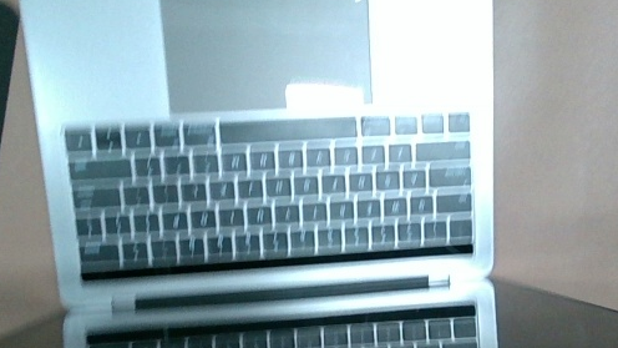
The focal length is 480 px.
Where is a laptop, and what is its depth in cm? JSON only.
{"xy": [266, 142], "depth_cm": 32.3}
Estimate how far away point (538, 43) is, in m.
0.34
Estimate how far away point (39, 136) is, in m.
0.31
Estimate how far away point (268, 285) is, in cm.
33.7
